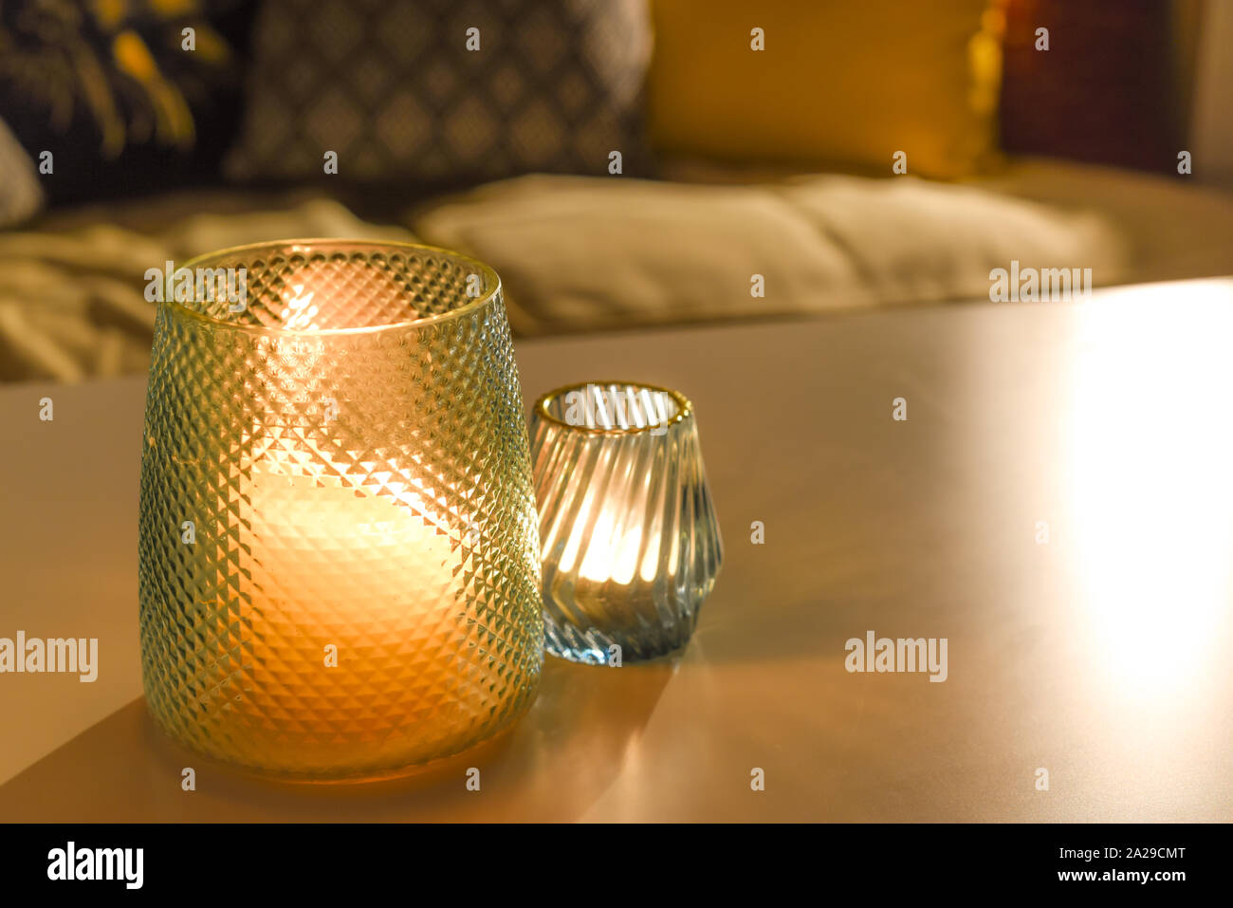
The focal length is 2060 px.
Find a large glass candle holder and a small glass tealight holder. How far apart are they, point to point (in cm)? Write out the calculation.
Large glass candle holder: pixel (336, 510), depth ≈ 67.8 cm
Small glass tealight holder: pixel (620, 520), depth ≈ 76.5 cm
Gap in the image plane ≈ 9.4 cm
Depth gap = 76.5 - 67.8 = 8.7 cm
Total distance = sqrt(gap in the image plane^2 + depth gap^2) = sqrt(9.4^2 + 8.7^2) = 12.8 cm
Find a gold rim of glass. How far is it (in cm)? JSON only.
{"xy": [344, 242], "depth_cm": 76.5}
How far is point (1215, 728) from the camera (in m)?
0.75
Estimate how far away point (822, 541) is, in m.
0.88
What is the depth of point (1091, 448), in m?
0.98
